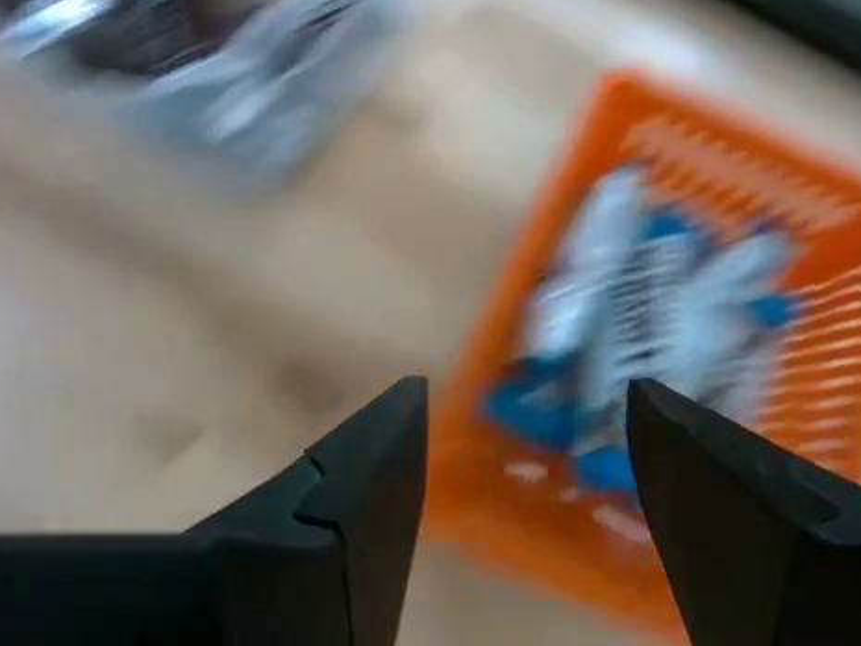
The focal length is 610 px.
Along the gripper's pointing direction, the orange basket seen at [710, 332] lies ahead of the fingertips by 8.6cm.
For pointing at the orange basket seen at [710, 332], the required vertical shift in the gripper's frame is down.
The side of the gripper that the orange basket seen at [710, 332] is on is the right.
